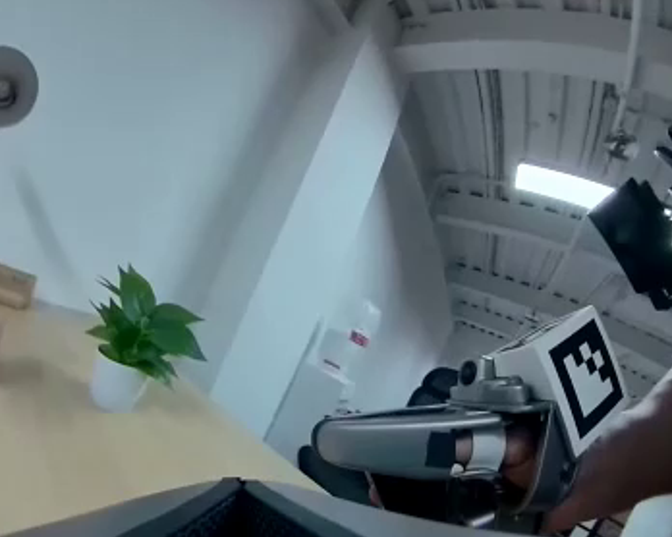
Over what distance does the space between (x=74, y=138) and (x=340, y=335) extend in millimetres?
1527

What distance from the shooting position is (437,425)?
148 millimetres

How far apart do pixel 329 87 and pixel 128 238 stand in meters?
1.148

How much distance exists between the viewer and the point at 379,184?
229.7cm

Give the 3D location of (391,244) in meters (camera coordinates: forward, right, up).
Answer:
(2.673, 0.472, 0.210)

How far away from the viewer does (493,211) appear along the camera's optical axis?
313.4 centimetres

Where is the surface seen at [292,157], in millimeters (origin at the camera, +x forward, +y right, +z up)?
(1293, -169, 488)

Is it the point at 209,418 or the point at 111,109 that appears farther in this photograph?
the point at 111,109

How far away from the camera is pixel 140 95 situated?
80.1 cm

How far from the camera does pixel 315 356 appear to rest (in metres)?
1.665

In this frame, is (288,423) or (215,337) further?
(288,423)

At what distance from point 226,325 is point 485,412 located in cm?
104.1

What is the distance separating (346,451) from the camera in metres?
0.146

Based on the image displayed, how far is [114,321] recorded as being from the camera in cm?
29.6

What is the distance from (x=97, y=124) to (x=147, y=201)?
0.304m

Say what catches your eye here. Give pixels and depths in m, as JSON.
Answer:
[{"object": "plant", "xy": [140, 333], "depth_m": 0.312}]

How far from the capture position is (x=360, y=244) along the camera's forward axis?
2226 millimetres

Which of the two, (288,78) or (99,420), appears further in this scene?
(288,78)
